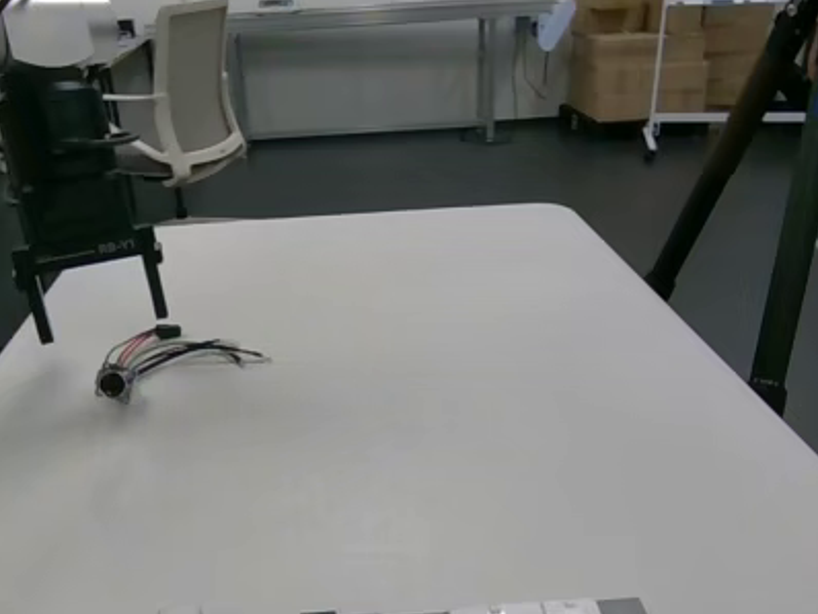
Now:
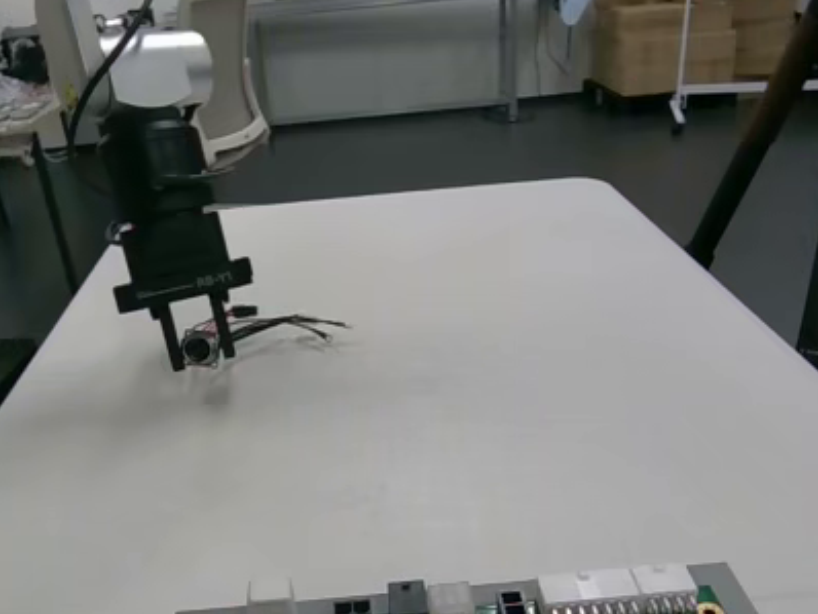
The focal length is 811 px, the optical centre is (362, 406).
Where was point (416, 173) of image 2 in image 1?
[392, 191]
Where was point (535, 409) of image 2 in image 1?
[485, 434]
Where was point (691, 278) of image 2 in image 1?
[644, 306]
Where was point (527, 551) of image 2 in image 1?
[467, 577]
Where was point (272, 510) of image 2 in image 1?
[217, 530]
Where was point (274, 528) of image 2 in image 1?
[217, 549]
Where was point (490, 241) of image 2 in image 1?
[452, 264]
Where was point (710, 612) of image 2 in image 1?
out of view
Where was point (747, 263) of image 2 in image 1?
[713, 290]
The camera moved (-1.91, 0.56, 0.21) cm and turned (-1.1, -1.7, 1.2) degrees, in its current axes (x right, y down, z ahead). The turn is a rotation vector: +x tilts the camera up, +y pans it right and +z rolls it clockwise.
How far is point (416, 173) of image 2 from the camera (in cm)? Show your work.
Match in image 1: (392, 191)
Lens distortion: small
Without the rotation = (392, 191) rotated by (1.1, 1.7, -1.2) degrees = (412, 173)
Shift in x = 412 - 416 = -4 px, too small to triangulate
Depth ≈ 376.9 cm
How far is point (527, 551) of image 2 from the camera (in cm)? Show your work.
Match in image 1: (467, 577)
Lens distortion: small
Without the rotation = (467, 577) rotated by (1.1, 1.7, -1.2) degrees = (495, 559)
Shift in x = 495 - 527 = -32 px
Pixels from centre = 495 - 362 = 133 px
Depth = (focal length * move right - pixels from centre * move ahead) / shift = (811 * (-1.91) - 133 * 0.21) / (-32) = (-1549.01 - 27.93) / (-32) = -1576.94 / (-32) = 49.3 cm
